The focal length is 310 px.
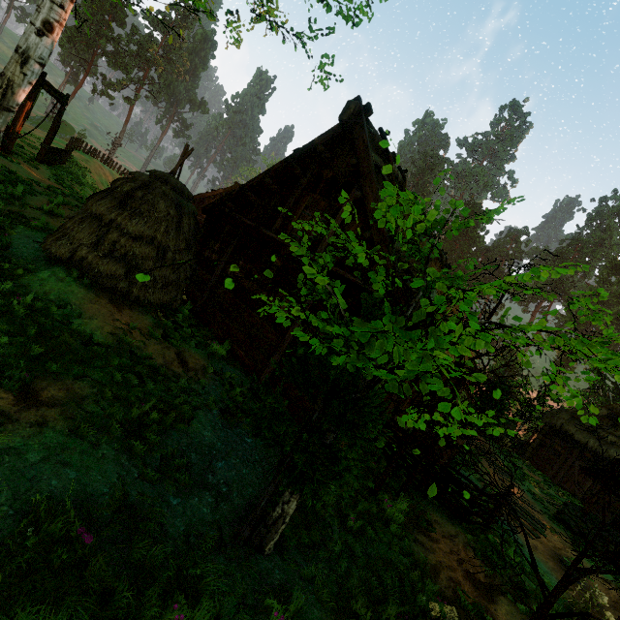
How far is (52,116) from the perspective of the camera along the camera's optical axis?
51125 millimetres

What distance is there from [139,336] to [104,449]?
3043 mm

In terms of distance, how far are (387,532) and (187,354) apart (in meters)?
5.54

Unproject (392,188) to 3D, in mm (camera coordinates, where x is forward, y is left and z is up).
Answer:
(2572, -687, 1009)

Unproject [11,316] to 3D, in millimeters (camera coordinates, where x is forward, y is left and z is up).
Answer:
(5375, 5182, -109)

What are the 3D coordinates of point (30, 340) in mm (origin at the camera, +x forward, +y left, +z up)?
(5039, 4543, -496)

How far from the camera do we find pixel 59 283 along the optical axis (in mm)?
6359

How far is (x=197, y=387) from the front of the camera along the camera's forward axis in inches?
258

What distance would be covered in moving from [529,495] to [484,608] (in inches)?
443

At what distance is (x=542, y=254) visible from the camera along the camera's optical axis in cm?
6356

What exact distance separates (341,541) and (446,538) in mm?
3002

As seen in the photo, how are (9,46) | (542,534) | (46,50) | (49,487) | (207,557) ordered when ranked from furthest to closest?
1. (9,46)
2. (542,534)
3. (46,50)
4. (207,557)
5. (49,487)

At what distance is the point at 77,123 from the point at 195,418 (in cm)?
10539

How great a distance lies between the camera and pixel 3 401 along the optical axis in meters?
3.88

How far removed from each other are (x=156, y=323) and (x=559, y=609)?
1025 centimetres

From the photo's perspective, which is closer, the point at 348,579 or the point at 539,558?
the point at 348,579

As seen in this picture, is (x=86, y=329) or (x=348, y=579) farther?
(x=86, y=329)

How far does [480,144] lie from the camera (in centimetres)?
7594

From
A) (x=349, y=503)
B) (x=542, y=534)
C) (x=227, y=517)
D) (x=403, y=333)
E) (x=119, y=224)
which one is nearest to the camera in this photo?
(x=403, y=333)

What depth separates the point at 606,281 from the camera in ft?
177

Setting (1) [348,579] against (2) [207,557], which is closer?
(2) [207,557]

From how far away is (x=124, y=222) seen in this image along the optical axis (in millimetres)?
7082

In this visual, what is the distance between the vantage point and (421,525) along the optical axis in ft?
20.4
